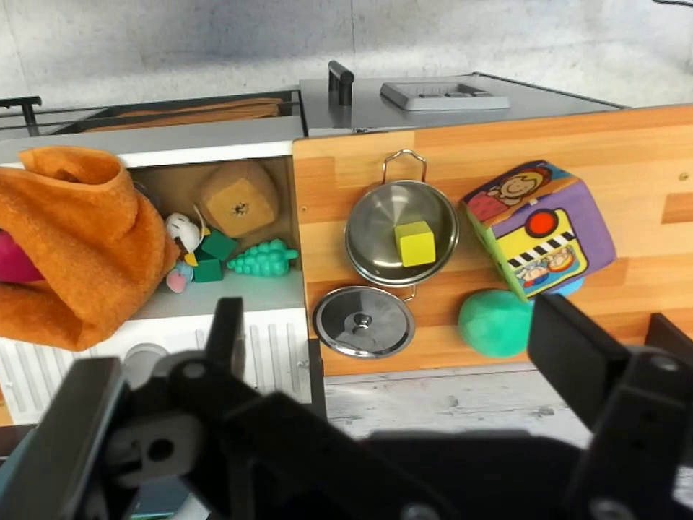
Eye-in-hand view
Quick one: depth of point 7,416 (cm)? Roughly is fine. Maybe 55 cm.
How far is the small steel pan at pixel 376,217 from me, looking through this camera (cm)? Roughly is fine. The depth is 49 cm.
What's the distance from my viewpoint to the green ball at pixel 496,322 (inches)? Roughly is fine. The green ball at pixel 496,322 sits about 19 in away.
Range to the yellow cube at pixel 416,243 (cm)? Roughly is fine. About 47 cm.
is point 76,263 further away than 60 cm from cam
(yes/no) No
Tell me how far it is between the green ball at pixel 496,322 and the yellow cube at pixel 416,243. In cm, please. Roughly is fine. It comes to 10 cm.
